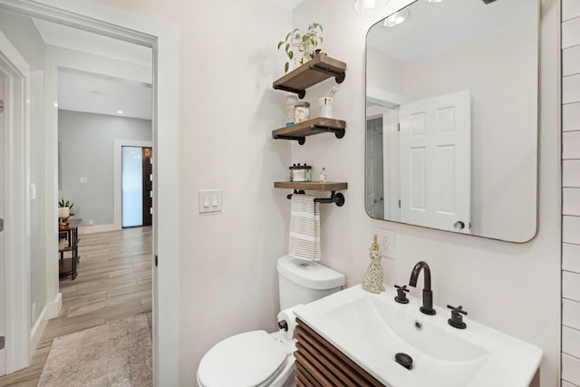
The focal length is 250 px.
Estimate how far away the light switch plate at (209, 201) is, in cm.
138.0
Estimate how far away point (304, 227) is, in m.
1.40
